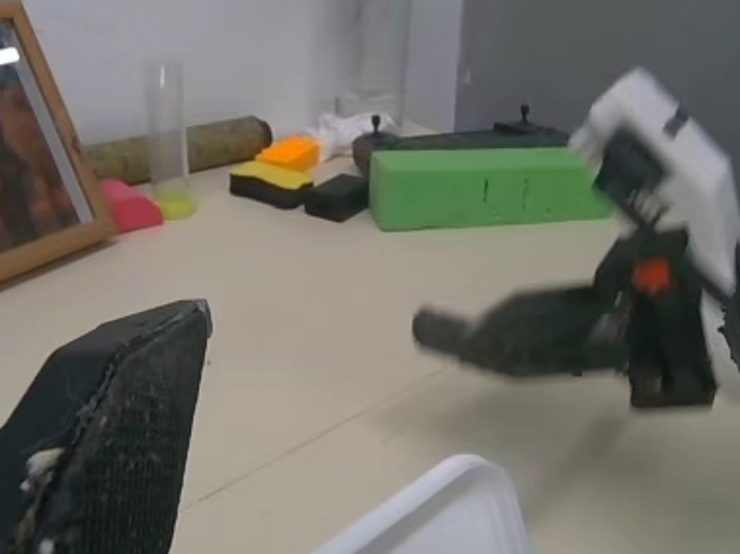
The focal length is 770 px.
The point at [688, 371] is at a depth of 27.1 cm.
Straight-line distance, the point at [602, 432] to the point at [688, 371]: 9.7 cm.
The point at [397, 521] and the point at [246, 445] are 18.4 cm apart.
